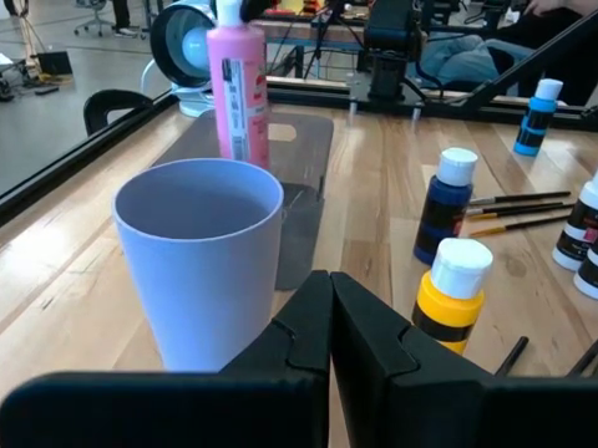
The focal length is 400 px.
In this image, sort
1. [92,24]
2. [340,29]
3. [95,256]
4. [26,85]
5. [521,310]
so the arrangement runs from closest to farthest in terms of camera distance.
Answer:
[521,310], [95,256], [340,29], [26,85], [92,24]

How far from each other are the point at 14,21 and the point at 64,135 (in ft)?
8.775

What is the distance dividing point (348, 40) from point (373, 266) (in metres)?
1.572

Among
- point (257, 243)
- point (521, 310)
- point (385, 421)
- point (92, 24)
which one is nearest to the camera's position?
point (385, 421)

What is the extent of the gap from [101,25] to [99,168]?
5.798m

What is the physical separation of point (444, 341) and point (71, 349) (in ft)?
0.773

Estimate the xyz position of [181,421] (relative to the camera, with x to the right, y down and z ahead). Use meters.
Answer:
(-0.010, 0.017, 0.034)

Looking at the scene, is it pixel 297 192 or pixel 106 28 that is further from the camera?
pixel 106 28

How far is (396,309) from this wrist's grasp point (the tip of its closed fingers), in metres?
0.215

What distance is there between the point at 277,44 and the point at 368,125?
129.4 cm

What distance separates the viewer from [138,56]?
4.685 m

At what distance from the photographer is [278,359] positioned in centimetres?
6.1

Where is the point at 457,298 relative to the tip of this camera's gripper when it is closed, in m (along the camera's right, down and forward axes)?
(0.073, 0.018, 0.098)

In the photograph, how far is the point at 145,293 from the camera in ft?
0.594

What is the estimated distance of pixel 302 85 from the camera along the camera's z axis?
78.7 cm

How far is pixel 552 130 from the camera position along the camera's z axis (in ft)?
2.238

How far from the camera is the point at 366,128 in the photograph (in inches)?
25.43

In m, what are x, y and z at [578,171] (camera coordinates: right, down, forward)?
(0.377, -0.071, 0.543)

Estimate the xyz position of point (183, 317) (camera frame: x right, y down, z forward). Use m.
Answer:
(-0.052, 0.042, 0.180)

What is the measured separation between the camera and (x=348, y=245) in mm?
377

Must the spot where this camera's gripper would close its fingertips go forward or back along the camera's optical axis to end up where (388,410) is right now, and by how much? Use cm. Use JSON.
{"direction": "back", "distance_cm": 4.9}

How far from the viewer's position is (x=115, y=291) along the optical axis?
1.020 ft

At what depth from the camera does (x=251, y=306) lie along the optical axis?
18.9 cm

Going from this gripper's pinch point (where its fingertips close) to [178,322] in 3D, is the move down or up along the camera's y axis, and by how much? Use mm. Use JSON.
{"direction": "down", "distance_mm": 25}

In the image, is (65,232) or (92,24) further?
(92,24)

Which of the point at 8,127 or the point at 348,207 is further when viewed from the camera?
the point at 8,127

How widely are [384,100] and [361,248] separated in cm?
42.1
